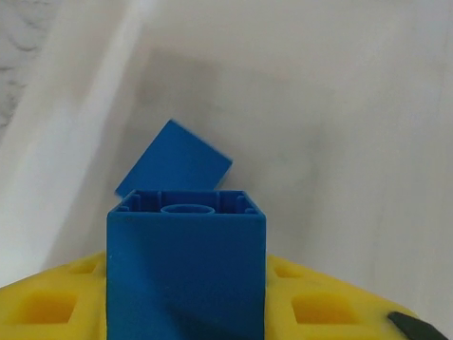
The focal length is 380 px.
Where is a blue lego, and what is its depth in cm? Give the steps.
Location: (186, 251)
Edge pixels: (106, 273), (265, 273)
Size in the image = 265 - 106 = 159 px
Real size ≈ 3.0 cm
Distance = focal length × real size / size in the image = 380 × 3.0 / 159 = 7.2 cm
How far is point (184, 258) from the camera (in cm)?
7.2
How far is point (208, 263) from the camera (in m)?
0.072
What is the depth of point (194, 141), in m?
0.152
